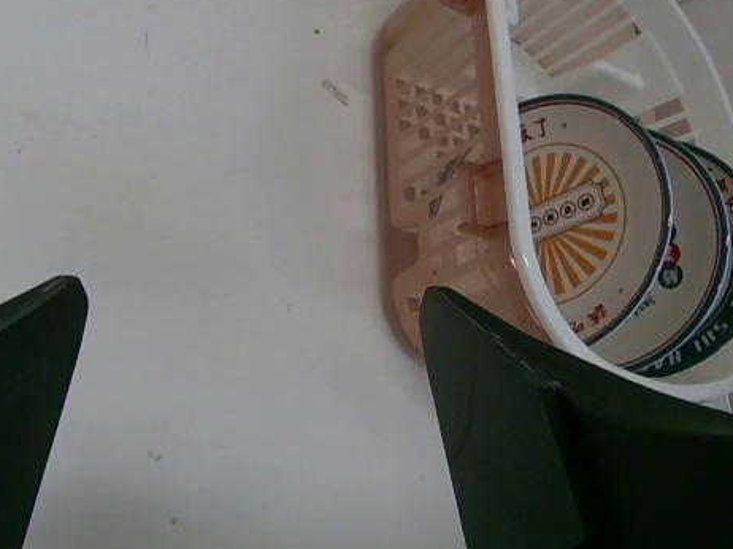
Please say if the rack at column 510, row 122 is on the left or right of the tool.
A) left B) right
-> B
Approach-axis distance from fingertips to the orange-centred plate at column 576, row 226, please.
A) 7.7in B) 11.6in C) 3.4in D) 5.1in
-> A
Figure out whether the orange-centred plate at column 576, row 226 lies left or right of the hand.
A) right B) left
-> A
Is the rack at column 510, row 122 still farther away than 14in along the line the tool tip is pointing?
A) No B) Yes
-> A
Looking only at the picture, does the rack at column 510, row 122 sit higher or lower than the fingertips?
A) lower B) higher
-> B
